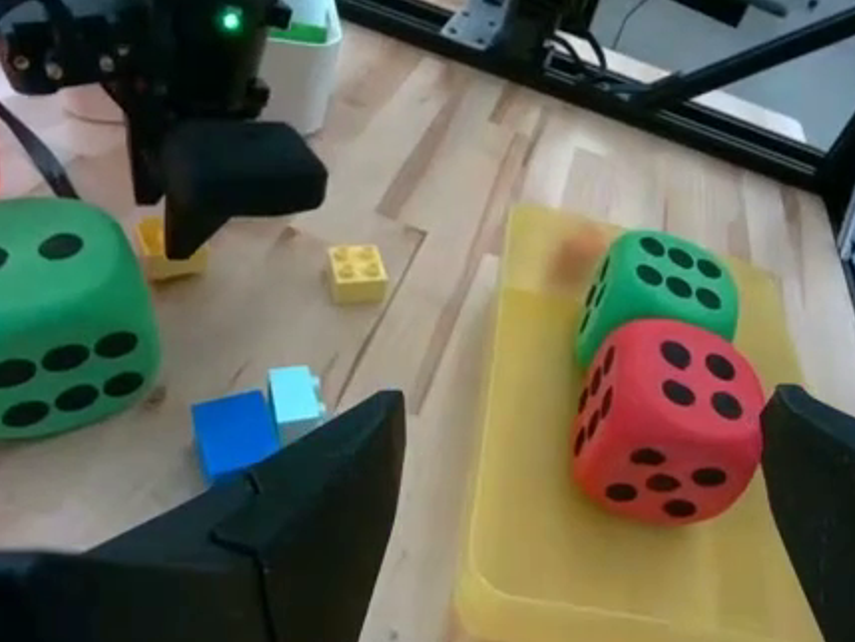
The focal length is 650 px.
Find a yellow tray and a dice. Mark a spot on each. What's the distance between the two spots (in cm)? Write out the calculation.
Yellow tray: pixel (582, 581), depth: about 32.3 cm
Dice: pixel (666, 427), depth: about 30.1 cm
Difference across the image: about 8.9 cm
Depth difference = 32.3 - 30.1 = 2.2 cm
Straight-line distance = sqrt(difference across the image^2 + depth difference^2) = sqrt(8.9^2 + 2.2^2) = 9.2 cm
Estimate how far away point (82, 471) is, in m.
0.29
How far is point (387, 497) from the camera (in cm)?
9.5
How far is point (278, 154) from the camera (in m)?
0.28
